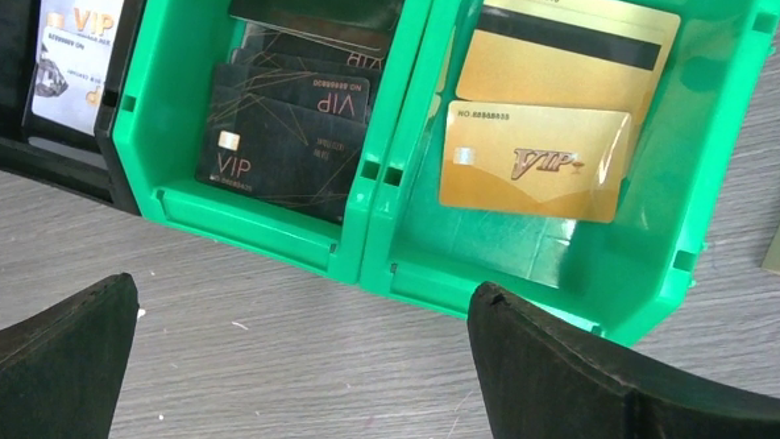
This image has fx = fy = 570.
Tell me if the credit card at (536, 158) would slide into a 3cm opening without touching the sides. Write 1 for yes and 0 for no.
0
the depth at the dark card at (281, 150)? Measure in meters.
Depth: 0.303m.
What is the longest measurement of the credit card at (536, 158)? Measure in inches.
I'd say 3.4in.
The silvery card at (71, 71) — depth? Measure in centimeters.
Roughly 33.7cm.
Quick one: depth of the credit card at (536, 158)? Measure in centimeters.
That's 28.4cm.
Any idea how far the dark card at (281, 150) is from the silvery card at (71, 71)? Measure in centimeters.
Estimated: 14.1cm.
